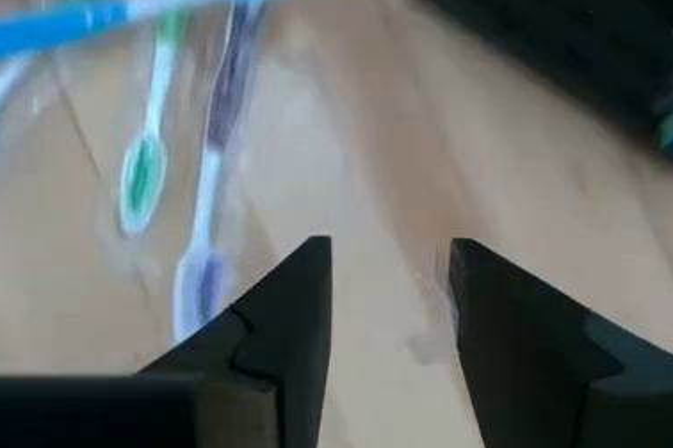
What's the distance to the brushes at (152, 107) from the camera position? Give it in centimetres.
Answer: 19.9
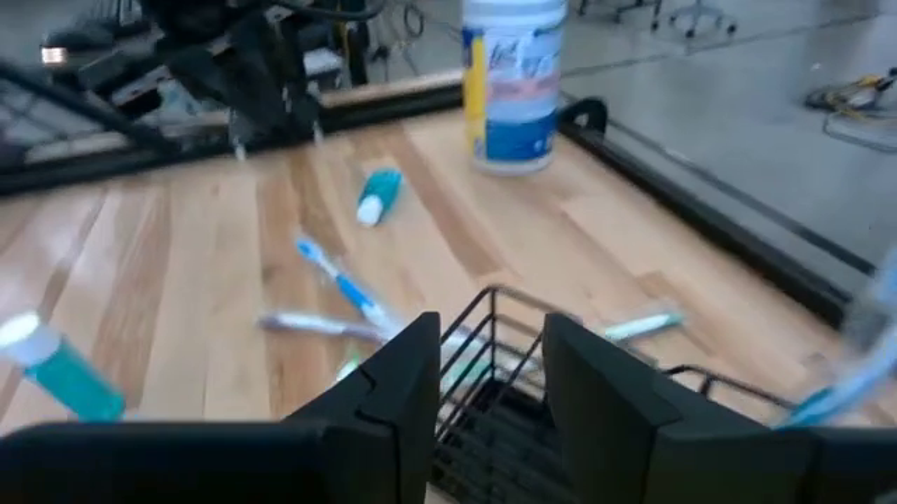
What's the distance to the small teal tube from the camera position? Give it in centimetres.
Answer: 49.4
